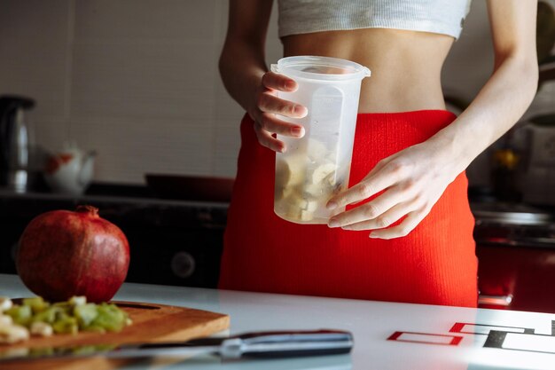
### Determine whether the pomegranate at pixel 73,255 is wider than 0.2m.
no

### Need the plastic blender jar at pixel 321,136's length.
0.17m

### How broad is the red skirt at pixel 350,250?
0.30m

